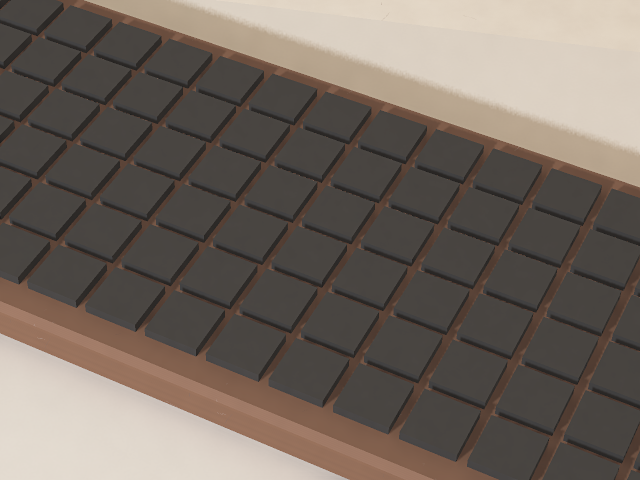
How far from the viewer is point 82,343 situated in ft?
1.397

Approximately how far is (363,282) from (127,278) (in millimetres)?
66

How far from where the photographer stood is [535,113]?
0.514 metres

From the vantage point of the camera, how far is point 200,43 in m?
0.514

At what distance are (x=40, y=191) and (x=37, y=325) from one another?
4.8 cm

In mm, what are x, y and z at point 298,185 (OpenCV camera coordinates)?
(-6, -16, 464)

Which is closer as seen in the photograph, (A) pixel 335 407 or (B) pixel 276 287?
(A) pixel 335 407

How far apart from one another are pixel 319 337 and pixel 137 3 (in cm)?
18.0

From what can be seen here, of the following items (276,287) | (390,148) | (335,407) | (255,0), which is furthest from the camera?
(255,0)

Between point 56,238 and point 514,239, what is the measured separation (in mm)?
132

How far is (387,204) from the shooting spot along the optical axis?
18.23 inches

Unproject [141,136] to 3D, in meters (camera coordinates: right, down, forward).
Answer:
(-0.055, -0.032, 0.478)

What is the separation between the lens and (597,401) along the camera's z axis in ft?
1.343

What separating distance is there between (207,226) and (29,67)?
0.303 ft

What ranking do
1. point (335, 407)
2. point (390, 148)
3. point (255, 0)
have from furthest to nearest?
point (255, 0), point (390, 148), point (335, 407)

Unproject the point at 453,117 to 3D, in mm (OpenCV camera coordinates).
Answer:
(44, -40, 512)

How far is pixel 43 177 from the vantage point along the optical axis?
469 mm

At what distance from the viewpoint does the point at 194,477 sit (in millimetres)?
411

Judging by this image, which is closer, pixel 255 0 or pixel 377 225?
pixel 377 225

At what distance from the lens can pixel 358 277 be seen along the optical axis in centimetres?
43.8

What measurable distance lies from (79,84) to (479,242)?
0.456 feet

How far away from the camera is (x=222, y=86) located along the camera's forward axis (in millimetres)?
494
